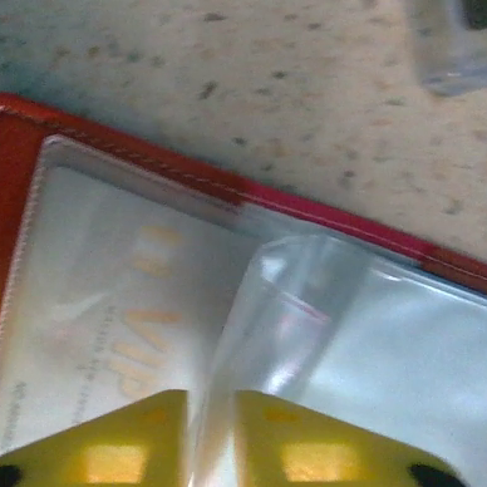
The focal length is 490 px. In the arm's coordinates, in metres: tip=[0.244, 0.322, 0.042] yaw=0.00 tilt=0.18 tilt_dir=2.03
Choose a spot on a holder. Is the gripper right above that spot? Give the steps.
Holder: at (3, 289)
Going straight down, the gripper lands at: (218, 347)
Offset right in the image ≈ -0.053 m
Offset up in the image ≈ 0.012 m
Image right, in the arm's axes = (cos(yaw), sin(yaw)) = (cos(0.00), sin(0.00)) = (1.000, 0.000)
Image up, in the arm's axes = (-sin(yaw), cos(yaw)) = (0.000, 1.000)
Move = offset right × image right + offset up × image up = -0.053 × (1.000, 0.000) + 0.012 × (0.000, 1.000) = (-0.053, 0.012) m
New position = tip + move = (0.244, 0.322) + (-0.053, 0.012) = (0.191, 0.334) m
Distance to move = √((-0.053)² + 0.012²) = 0.054 m
Lined up (within 0.02 m)? 0.054 ≥ 0.02, so no
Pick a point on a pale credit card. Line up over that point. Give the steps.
Pale credit card: at (116, 303)
Going straight down, the gripper lands at: (218, 347)
Offset right in the image ≈ -0.025 m
Offset up in the image ≈ 0.009 m
Image right, in the arm's axes = (cos(yaw), sin(yaw)) = (cos(0.00), sin(0.00)) = (1.000, 0.000)
Image up, in the arm's axes = (-sin(yaw), cos(yaw)) = (0.000, 1.000)
Move = offset right × image right + offset up × image up = -0.025 × (1.000, 0.000) + 0.009 × (0.000, 1.000) = (-0.025, 0.009) m
New position = tip + move = (0.244, 0.322) + (-0.025, 0.009) = (0.219, 0.331) m
Distance to move = √((-0.025)² + 0.009²) = 0.027 m
Lined up already (within 0.02 m)? 0.027 ≥ 0.02, so no
